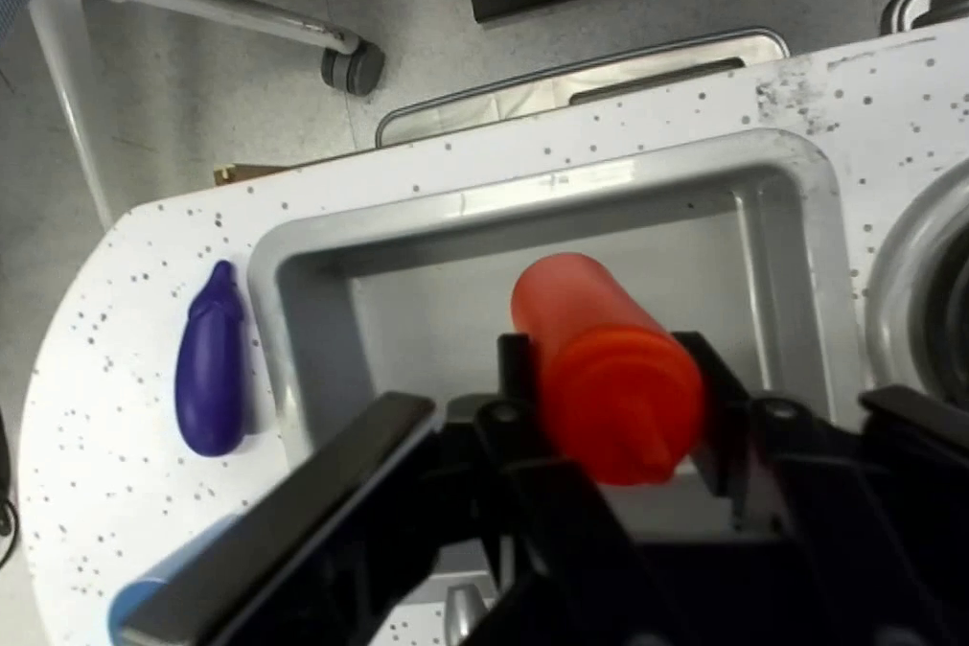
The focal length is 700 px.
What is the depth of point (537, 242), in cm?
35.2
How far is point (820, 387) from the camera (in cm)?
28.9
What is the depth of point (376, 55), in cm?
80.9
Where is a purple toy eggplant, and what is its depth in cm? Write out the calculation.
Location: (210, 400)
Endpoints: (210, 277), (210, 455)
Span in the image = 455 - 277 = 178 px
Physical span: about 8.0 cm
Distance from the camera = focal length * physical span / span in the image = 700 * 8.0 / 178 = 31.5 cm
